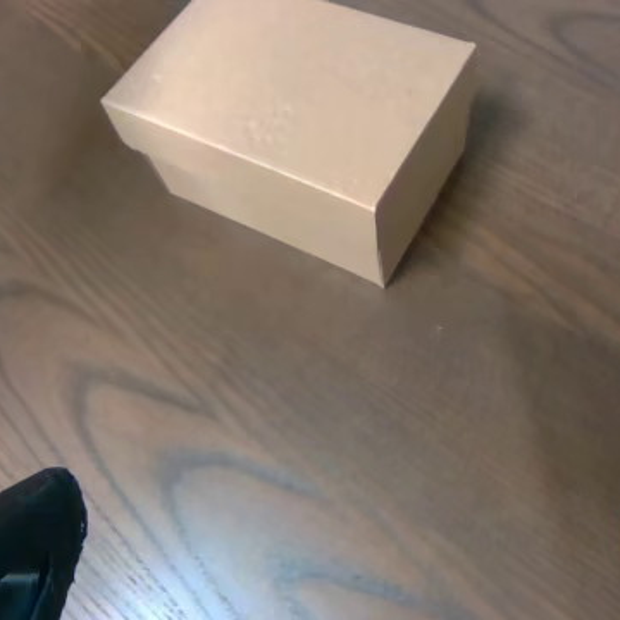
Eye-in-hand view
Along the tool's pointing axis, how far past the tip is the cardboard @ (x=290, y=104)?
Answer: ~10.9 in
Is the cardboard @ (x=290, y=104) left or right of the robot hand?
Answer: Left
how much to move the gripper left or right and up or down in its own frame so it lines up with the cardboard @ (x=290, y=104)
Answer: 1.5 in to the left and 1.7 in up
